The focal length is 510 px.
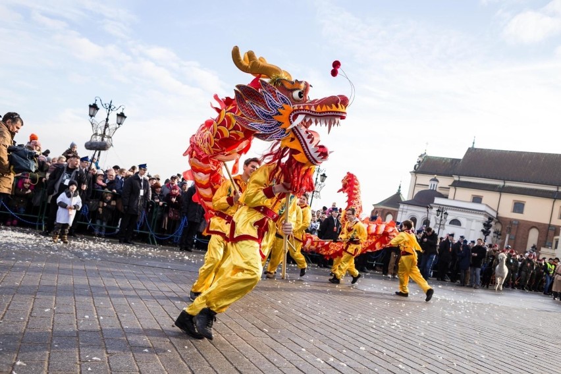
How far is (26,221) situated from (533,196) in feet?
230

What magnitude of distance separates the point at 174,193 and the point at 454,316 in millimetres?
8201

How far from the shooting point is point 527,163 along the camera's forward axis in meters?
73.8

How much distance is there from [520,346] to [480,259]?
14.0m

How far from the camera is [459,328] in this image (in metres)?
8.34

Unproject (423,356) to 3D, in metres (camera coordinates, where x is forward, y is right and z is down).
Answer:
(5.71, 1.61, 1.90)

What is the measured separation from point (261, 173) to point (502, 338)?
540 cm

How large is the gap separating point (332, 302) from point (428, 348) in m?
2.89

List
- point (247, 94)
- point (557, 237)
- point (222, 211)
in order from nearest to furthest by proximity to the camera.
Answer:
point (247, 94) → point (222, 211) → point (557, 237)

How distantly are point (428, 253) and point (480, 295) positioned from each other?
2196 millimetres

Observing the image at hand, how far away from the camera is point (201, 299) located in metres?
4.90

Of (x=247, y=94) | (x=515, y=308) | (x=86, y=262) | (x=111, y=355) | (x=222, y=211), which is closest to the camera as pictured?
(x=111, y=355)

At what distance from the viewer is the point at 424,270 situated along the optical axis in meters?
18.0

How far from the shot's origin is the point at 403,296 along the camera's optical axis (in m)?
12.1

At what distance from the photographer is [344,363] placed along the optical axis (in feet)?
15.8

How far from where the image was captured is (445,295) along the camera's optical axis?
48.4ft

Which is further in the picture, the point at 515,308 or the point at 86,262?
the point at 515,308

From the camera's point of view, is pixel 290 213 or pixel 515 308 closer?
pixel 290 213

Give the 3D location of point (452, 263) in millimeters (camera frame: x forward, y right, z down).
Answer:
(22516, 7625, 3368)

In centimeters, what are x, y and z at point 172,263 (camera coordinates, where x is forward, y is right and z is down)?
(1062, -225, 160)

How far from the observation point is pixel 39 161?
12422 millimetres

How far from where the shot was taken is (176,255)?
487 inches
